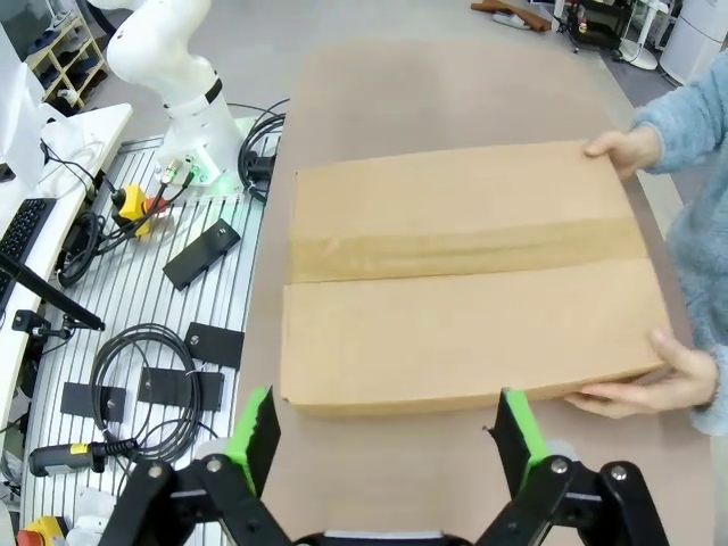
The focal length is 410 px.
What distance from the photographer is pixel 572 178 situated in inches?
16.07

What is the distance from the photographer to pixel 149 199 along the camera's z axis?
28.59 inches

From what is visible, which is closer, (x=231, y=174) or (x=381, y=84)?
(x=381, y=84)

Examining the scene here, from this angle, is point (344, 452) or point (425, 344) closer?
point (425, 344)

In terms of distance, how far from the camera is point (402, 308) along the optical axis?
1.199 feet

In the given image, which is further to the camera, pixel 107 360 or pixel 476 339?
pixel 107 360

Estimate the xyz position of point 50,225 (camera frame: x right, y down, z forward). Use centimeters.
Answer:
(-69.8, -12.7, 70.3)

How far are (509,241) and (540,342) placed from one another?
107 millimetres

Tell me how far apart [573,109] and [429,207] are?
455 millimetres

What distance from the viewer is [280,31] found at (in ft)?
7.91

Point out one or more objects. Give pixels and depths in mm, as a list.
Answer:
- box [468, 274]: 373 mm
- slatted bench [149, 341]: 632 mm

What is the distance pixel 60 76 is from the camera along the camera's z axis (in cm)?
201.0

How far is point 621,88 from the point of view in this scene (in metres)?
2.04

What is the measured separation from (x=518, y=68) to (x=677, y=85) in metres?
2.60

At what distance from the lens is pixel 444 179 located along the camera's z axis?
428 mm

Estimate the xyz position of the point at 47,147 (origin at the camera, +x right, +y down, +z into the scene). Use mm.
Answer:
(-872, -372, 823)

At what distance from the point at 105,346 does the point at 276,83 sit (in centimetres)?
195.2

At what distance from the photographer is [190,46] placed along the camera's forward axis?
2459mm
